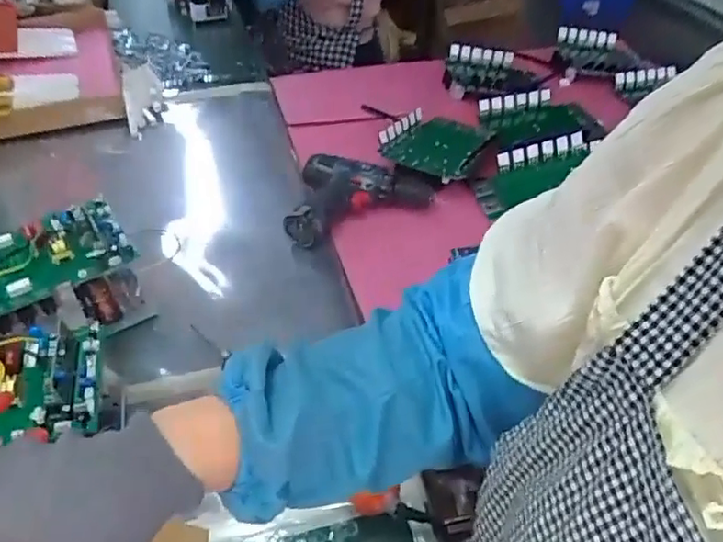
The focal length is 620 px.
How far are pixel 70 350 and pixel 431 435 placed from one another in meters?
0.39

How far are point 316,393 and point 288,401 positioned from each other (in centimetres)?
1.7

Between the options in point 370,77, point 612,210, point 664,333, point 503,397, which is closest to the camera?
point 664,333

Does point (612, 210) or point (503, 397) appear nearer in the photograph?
point (612, 210)

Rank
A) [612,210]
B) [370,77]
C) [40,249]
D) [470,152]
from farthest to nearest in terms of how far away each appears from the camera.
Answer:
[370,77]
[470,152]
[40,249]
[612,210]

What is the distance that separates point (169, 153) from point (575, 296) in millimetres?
1018

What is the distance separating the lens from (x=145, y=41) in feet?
4.23

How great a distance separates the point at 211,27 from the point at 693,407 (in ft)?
4.95

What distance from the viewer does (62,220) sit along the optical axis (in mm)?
693

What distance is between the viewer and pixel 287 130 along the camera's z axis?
3.581 feet

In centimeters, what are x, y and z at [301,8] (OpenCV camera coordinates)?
(-14.0, -61.2, 144.1)

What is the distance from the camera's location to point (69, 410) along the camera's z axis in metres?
0.51

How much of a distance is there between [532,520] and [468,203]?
698 millimetres

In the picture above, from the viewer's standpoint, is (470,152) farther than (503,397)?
Yes

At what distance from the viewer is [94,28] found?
1.32m

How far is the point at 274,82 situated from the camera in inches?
47.21

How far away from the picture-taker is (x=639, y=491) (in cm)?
23.2

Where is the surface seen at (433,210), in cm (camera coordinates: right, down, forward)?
(10.5, -8.8, 91.4)

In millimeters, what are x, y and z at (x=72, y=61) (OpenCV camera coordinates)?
(-588, -426, 1239)

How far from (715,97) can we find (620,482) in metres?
0.15

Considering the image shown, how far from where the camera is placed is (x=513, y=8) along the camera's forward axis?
2.62m

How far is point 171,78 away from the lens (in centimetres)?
119.6

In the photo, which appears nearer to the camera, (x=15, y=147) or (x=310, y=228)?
(x=310, y=228)
